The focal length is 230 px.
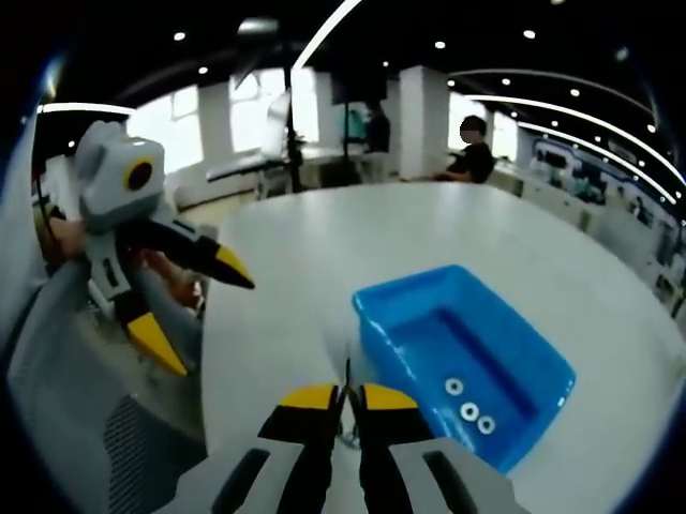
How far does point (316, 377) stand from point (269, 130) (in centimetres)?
88.3

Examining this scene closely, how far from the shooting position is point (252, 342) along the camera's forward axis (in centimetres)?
20.3

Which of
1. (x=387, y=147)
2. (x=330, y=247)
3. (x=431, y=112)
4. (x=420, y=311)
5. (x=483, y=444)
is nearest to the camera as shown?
(x=483, y=444)

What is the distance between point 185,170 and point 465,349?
438.9 cm

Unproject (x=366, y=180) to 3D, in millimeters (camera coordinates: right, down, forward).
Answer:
(200, -947, 2169)

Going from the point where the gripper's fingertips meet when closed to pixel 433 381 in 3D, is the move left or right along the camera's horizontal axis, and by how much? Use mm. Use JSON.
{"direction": "right", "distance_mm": 68}

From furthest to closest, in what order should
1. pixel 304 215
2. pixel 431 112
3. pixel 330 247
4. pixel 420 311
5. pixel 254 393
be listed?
pixel 431 112, pixel 304 215, pixel 330 247, pixel 420 311, pixel 254 393

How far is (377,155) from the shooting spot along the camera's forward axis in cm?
205.2

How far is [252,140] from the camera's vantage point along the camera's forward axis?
3.14 metres

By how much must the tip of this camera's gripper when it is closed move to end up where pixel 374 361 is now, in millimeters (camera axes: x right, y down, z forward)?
(19, 12, 53)

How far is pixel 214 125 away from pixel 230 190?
4.097ft

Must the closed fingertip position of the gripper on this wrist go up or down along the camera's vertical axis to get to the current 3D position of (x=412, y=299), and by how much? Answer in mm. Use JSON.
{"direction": "up", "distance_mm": 37}

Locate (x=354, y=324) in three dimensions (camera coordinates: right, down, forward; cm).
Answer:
(0.8, 5.2, 22.4)

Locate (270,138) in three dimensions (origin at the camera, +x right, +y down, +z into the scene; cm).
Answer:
(-28.2, -50.2, 70.3)

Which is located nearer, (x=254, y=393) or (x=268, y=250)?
(x=254, y=393)

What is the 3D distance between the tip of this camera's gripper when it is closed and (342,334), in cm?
8.8

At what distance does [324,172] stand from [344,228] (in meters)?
2.23

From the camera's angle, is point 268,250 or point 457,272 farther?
point 268,250

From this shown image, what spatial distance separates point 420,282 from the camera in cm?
20.4

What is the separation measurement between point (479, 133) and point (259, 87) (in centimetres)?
347.0

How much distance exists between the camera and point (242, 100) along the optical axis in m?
2.67

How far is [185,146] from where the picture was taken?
2.68 metres

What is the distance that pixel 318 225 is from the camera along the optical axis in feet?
1.43

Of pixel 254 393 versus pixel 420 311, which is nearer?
pixel 254 393

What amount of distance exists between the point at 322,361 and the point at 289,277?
13.8 cm

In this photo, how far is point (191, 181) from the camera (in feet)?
10.04

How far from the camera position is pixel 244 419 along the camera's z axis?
136 mm
